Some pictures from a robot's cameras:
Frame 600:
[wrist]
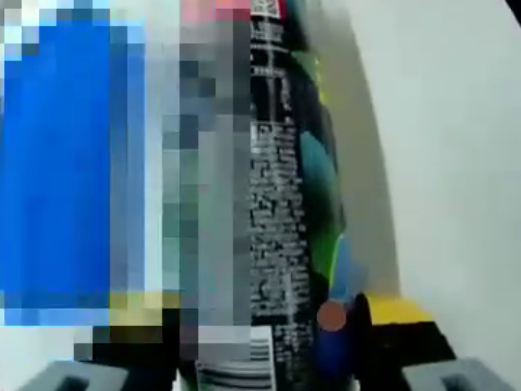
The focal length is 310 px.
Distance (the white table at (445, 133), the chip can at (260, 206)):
0.10 m.
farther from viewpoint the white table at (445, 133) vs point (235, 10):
The white table at (445, 133).
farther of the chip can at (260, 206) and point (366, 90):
Point (366, 90).
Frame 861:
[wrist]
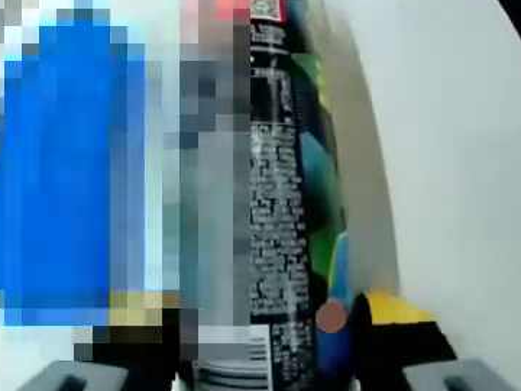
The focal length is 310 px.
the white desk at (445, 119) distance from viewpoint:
0.12 m.
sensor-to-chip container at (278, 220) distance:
0.08 m.
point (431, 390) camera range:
0.05 m.
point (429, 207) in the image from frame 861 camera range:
0.12 m.
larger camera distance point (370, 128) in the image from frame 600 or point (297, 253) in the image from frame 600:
Point (370, 128) in the image from frame 600.
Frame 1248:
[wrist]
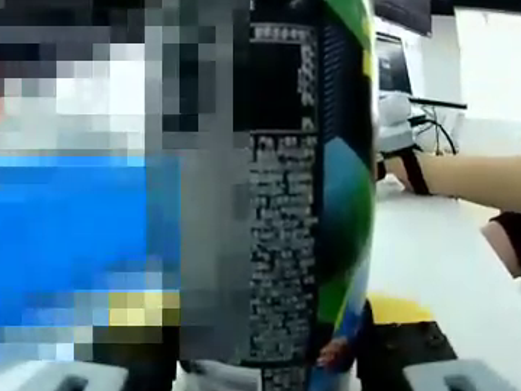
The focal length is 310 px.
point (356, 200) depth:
0.07 m.
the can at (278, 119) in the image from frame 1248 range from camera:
0.06 m.
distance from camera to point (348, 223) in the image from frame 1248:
0.07 m.
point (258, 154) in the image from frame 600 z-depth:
0.09 m.
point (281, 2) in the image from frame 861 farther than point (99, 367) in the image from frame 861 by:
0.05 m.
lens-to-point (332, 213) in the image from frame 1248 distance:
0.06 m.
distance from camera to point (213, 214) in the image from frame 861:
0.09 m.
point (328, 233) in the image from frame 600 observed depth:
0.09 m.
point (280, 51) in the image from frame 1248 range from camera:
0.05 m.
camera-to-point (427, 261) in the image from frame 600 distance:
0.12 m.
